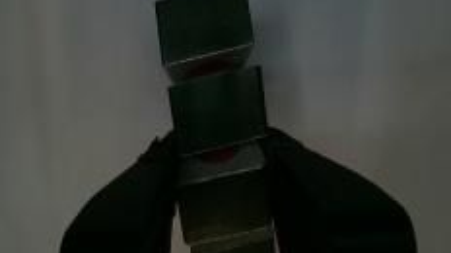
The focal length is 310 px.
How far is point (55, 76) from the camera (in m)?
0.173
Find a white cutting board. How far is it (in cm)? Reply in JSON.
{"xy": [352, 14], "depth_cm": 15.0}
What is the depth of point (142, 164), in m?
0.108
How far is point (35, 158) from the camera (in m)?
0.180
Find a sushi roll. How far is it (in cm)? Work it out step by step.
Pixel: (212, 92)
Endpoints: (173, 120), (262, 102)
Apparent span = √((262 - 173)² + (120 - 102)²) = 91 px
Physical span ≈ 3.2 cm
Depth = focal length × physical span / apparent span = 310 × 3.2 / 91 = 10.9 cm
